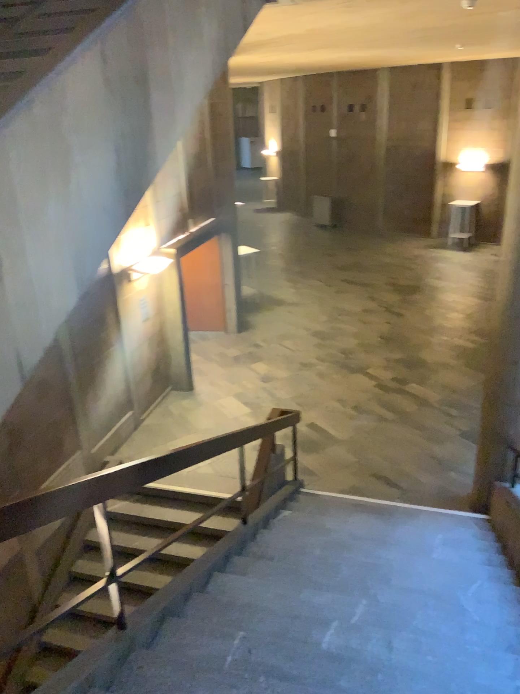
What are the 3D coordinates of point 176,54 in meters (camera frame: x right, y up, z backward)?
(-0.44, 1.53, -3.09)

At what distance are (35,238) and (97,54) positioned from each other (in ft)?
2.99

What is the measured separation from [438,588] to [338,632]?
1023 mm

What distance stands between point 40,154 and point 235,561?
282 cm

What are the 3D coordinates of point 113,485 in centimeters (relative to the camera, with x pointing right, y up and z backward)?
(-62, -62, -245)

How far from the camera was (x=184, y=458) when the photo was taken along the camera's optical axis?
2979mm

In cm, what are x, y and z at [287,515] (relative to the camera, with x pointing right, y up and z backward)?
(24, -150, -491)

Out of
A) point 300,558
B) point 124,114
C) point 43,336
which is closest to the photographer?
point 43,336

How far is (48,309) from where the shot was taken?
2.22 meters

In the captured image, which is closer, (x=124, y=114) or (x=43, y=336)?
(x=43, y=336)

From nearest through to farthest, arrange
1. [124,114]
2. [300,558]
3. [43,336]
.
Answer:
[43,336] → [124,114] → [300,558]

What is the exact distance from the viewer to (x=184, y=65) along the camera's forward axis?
10.4 feet

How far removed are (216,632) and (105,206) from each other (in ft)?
6.97

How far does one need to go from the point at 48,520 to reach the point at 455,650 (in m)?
2.08

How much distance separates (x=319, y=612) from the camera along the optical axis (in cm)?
314

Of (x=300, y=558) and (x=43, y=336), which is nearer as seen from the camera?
(x=43, y=336)

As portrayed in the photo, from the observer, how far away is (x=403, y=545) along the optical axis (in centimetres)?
446

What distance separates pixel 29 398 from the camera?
2.10 metres

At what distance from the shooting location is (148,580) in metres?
3.03

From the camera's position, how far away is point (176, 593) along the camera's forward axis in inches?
121

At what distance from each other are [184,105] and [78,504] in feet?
7.36

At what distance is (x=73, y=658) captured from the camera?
229 centimetres
